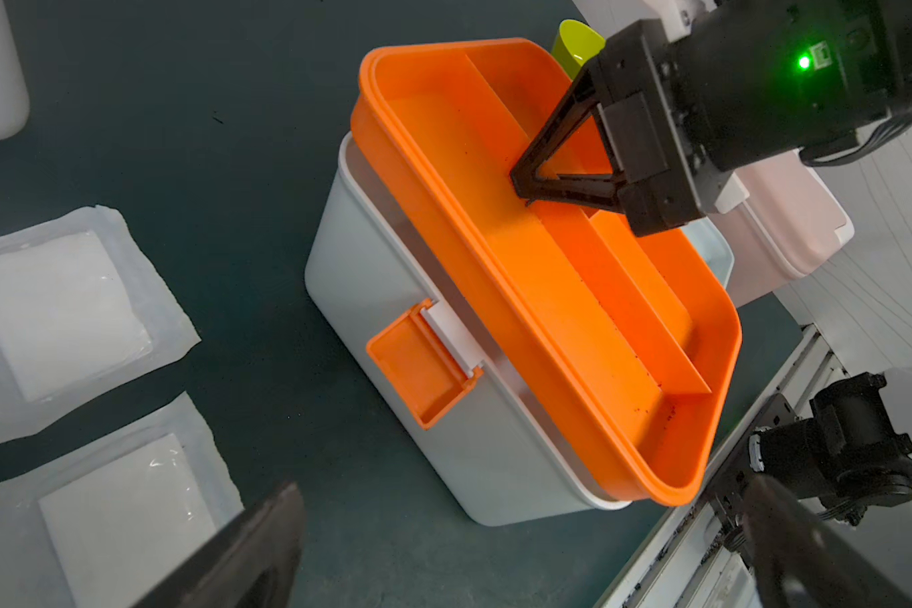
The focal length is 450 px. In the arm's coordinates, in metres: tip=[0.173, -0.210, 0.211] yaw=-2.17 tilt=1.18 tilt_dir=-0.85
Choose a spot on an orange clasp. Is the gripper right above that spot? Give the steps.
Orange clasp: pixel (423, 369)
Where the gripper would land: (320, 576)
Error right in the picture: about 0.005 m
Error up in the picture: about 0.066 m
Picture right, in the arm's axes = (cos(yaw), sin(yaw)) = (cos(-2.17), sin(-2.17)) = (-0.564, -0.826)
Picture up, in the arm's axes = (-sin(yaw), cos(yaw)) = (0.826, -0.564)
Move = error right * picture right + error up * picture up = 0.005 * (-0.564, -0.826) + 0.066 * (0.826, -0.564) = (0.052, -0.041) m
New position = tip + move = (0.173, -0.210) + (0.052, -0.041) = (0.225, -0.251) m
Distance to move = sqrt(0.052^2 + (-0.041)^2) = 0.066 m
Lined up (within 0.02 m)? 0.066 >= 0.02, so no
